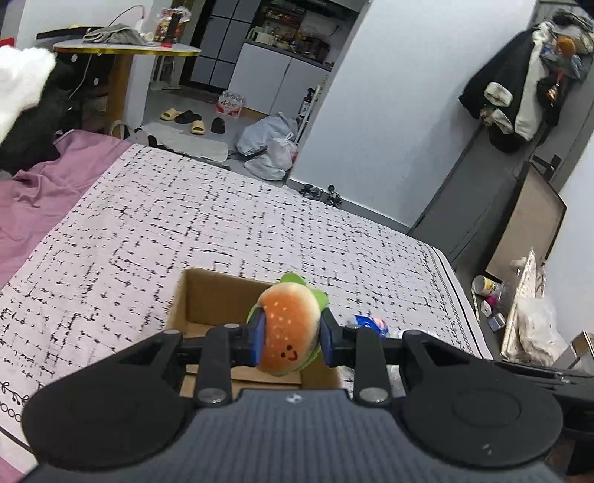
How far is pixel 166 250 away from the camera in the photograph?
399 millimetres

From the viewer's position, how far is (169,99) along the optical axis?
7.195ft

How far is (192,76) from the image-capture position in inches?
102.90

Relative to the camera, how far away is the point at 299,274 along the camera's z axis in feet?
1.552

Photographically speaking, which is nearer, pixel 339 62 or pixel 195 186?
pixel 195 186

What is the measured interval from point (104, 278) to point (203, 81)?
3.182m

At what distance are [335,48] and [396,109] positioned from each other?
1.548m

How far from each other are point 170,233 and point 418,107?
1.458m

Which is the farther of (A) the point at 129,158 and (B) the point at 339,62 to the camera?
(B) the point at 339,62

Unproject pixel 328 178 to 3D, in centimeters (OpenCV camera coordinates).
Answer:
(21.6, -42.3, 163.0)

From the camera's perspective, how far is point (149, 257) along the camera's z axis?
0.372 metres

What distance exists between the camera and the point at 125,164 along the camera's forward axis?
20.38 inches

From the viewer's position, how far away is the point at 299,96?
233.3cm

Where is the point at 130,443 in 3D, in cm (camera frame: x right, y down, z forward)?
(-3.2, 3.9, 3.8)

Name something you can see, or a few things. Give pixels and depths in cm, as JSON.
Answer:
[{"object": "soft burger toy", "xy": [287, 323], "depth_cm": 12.7}]

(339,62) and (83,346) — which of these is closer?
(83,346)

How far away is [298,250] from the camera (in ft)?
1.711

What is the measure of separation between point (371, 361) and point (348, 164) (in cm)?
160.2
